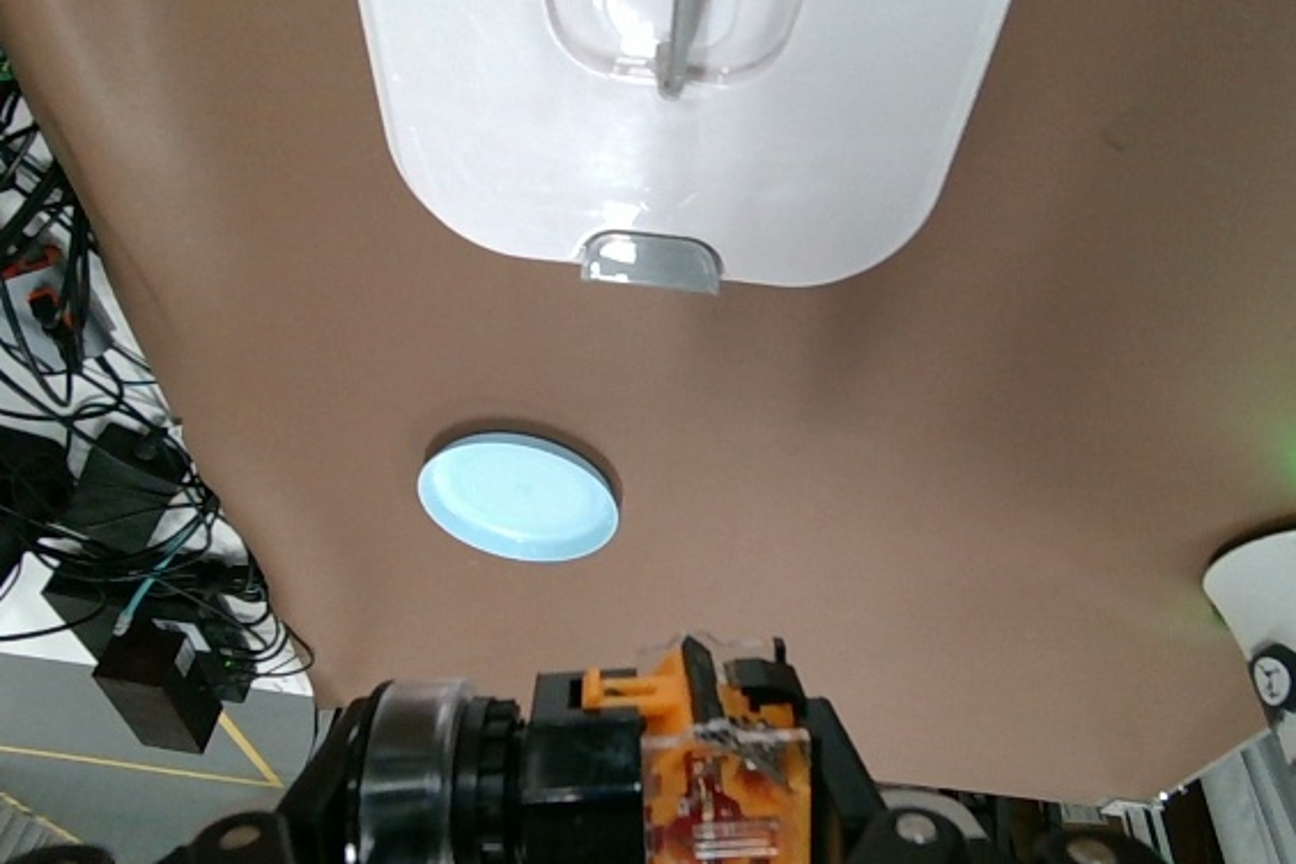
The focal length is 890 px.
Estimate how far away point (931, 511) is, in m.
0.774
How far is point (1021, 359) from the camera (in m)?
0.631
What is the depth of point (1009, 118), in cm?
49.9
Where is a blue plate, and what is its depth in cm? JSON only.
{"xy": [515, 495], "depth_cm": 82.4}
